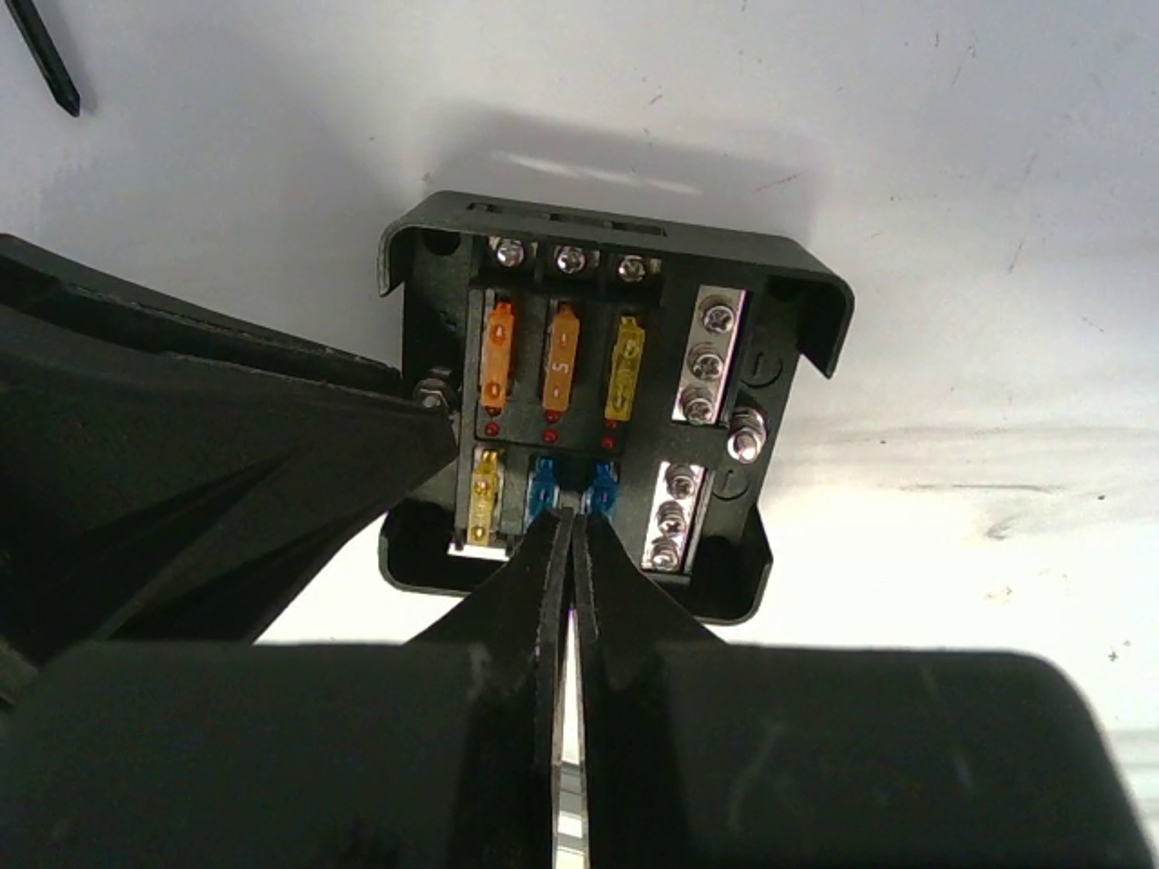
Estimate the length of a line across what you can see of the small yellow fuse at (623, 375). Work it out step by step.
Physical size ≈ 2.1 cm
Edges: (616, 420), (633, 319)
Size in pixels = √((633 − 616)² + (420 − 319)²) = 102 px
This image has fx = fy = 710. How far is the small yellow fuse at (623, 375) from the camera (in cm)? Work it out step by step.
Depth = focal length × physical size / size in pixels = 710 × 2.1 / 102 = 14.6 cm
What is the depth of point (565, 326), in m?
0.137
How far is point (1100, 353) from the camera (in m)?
0.171
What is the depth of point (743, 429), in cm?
15.7
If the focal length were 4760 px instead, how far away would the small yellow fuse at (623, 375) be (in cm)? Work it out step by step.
Depth = focal length × physical size / size in pixels = 4760 × 2.1 / 102 = 98.0 cm
